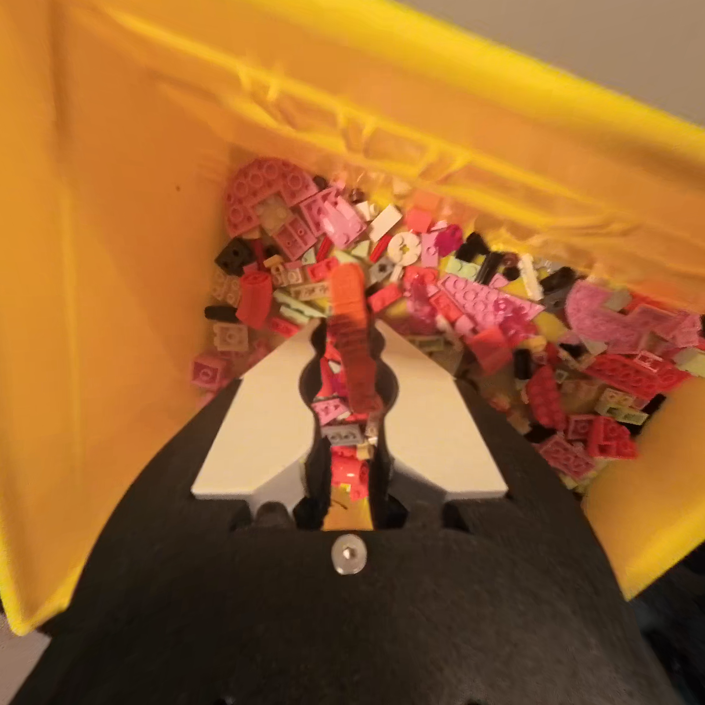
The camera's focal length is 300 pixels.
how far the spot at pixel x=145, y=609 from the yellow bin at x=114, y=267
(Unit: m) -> 0.101
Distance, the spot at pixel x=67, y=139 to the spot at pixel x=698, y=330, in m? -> 0.262
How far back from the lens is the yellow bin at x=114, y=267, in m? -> 0.100
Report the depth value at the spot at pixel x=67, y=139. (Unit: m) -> 0.075
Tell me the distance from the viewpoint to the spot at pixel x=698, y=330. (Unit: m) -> 0.150
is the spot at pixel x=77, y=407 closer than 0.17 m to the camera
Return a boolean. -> true
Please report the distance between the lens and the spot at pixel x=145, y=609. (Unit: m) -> 0.044
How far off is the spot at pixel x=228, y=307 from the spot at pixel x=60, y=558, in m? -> 0.127
